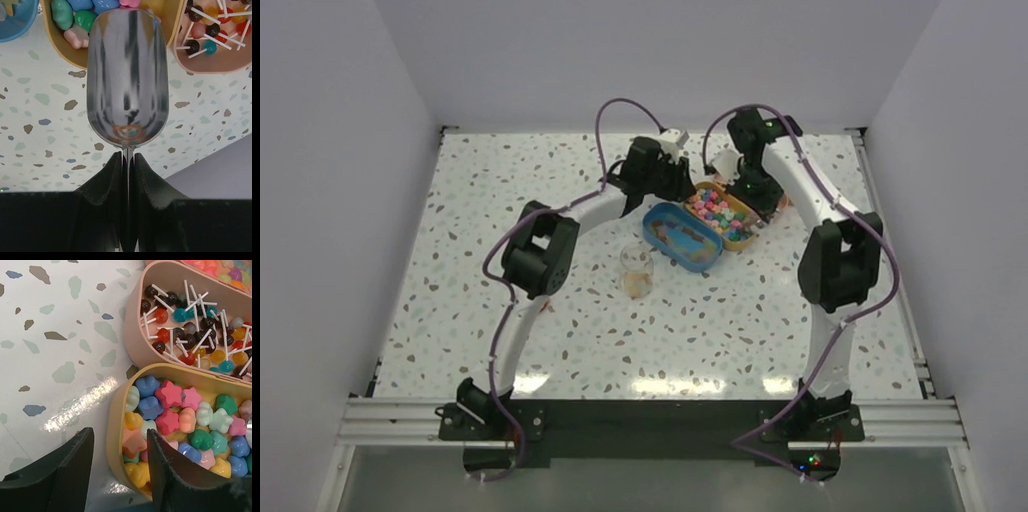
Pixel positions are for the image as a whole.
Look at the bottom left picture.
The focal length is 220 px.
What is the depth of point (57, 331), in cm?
18.8
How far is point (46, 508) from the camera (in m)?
0.06
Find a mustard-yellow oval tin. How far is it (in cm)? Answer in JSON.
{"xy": [115, 429], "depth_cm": 15.7}
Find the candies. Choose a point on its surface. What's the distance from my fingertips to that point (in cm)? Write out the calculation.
Where the fingertips would meet: pixel (119, 433), depth ≈ 14.8 cm
Candies: pixel (190, 423), depth ≈ 19.6 cm
Forward = object depth - fingertip depth = 19.6 - 14.8 = 4.8 cm
Right of the fingertips ≈ 6.0 cm
Down from the fingertips ≈ -0.1 cm
Straight-line distance = √(forward² + right² + down²) = √(4.8² + 6.0² + (-0.1)²) = 7.7 cm
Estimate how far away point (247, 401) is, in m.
0.24
